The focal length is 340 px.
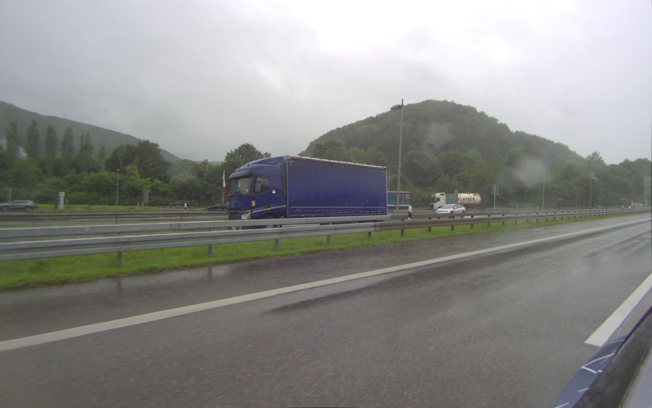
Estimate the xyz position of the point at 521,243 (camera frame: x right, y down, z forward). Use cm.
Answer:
(713, 149, 1201)

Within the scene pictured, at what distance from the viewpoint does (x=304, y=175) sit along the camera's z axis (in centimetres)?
1820

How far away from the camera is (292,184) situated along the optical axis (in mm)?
17705

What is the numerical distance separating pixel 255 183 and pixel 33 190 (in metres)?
90.0

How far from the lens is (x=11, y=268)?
7.35m

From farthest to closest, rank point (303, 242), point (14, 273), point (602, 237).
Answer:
point (602, 237) → point (303, 242) → point (14, 273)

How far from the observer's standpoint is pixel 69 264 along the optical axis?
6750 millimetres

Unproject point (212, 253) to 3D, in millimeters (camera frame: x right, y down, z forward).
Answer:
(-3185, 1489, 9826)

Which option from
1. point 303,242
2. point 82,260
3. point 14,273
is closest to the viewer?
point 14,273

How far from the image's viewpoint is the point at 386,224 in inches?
494

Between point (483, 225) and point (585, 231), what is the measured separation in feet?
16.1

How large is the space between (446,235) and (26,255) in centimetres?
1343

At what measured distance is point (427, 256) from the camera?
896 cm

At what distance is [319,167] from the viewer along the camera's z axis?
18.9 m

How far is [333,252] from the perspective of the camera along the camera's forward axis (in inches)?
401

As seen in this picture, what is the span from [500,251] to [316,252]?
221 inches

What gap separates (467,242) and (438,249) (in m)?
2.23

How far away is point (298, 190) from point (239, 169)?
3183mm

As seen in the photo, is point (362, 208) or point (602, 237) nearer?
point (602, 237)

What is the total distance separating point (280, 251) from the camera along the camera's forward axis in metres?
9.26

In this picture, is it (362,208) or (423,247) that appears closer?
(423,247)

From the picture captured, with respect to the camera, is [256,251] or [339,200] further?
[339,200]

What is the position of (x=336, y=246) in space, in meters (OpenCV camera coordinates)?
(0.45, 1.37, 10.42)
